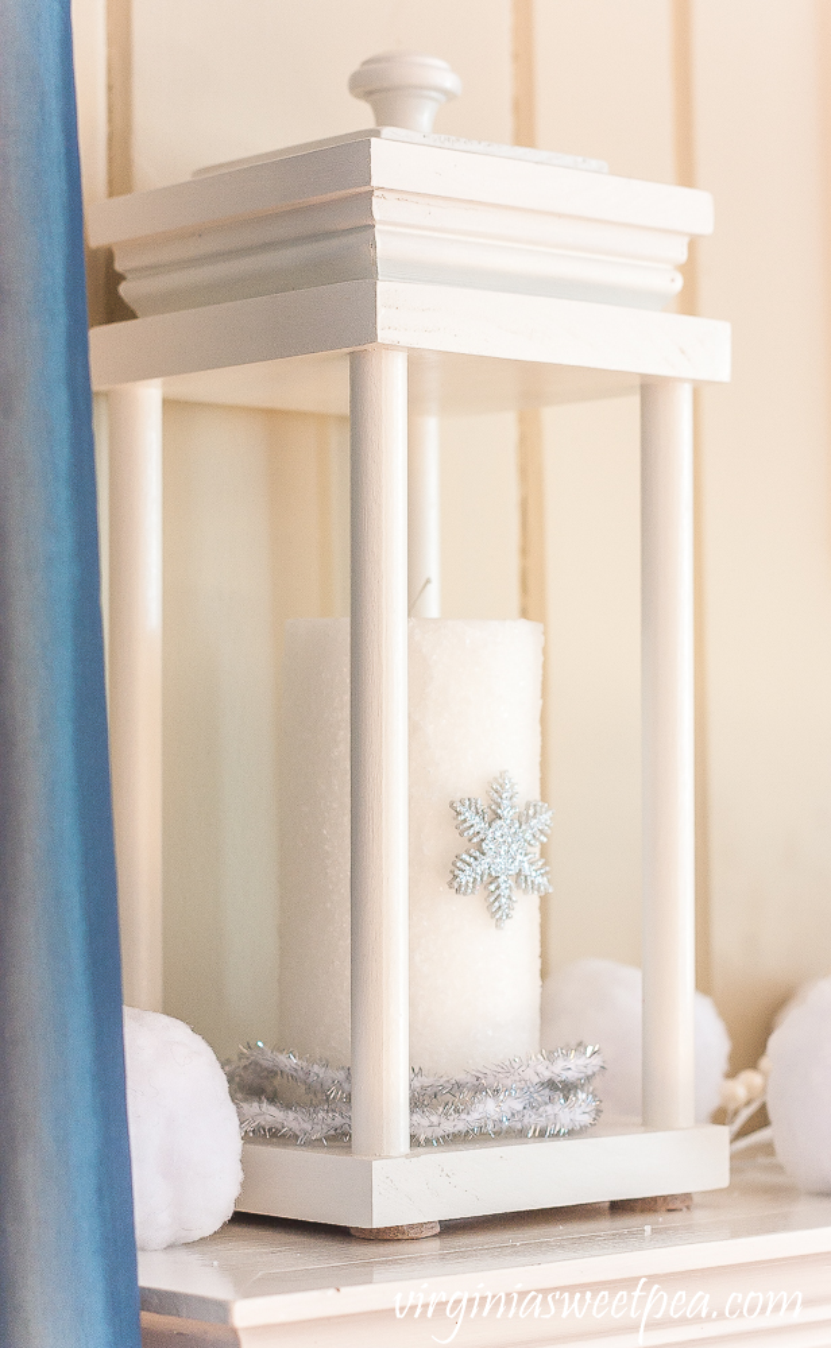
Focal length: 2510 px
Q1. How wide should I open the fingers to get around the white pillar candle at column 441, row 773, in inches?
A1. 3.1 inches

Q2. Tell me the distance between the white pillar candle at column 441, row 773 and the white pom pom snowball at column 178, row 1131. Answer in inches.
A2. 5.4 inches

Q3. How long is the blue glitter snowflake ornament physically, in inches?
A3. 1.8 inches

